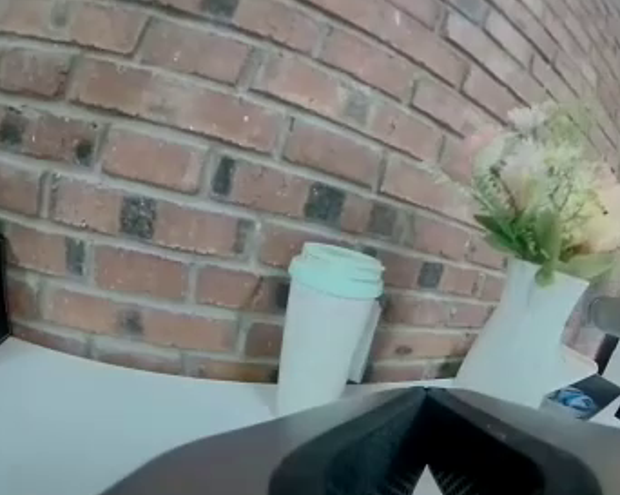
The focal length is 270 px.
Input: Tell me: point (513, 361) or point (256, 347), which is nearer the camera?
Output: point (513, 361)
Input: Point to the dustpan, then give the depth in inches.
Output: not in this picture
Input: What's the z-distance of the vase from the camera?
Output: 6.8 in
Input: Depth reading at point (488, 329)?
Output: 8.0 in
